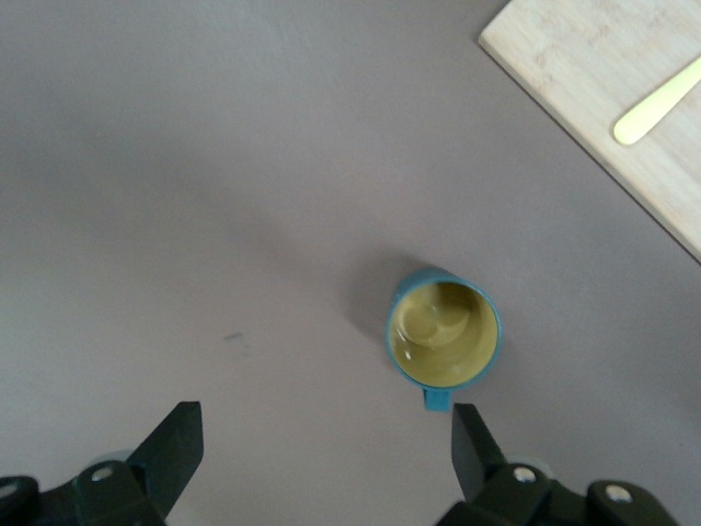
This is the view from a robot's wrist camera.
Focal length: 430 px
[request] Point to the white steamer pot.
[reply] not visible
